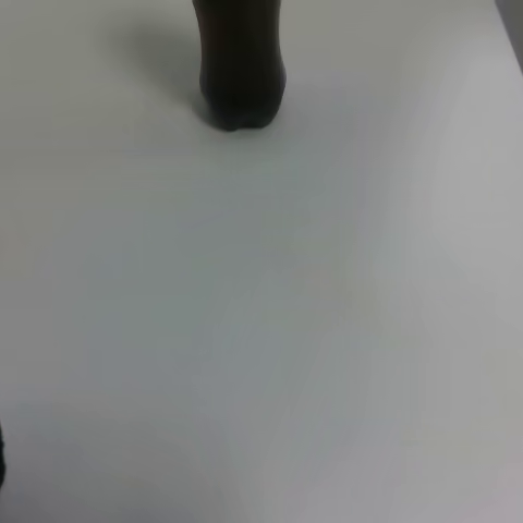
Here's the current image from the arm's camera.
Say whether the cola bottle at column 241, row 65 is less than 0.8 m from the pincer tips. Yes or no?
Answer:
Yes.
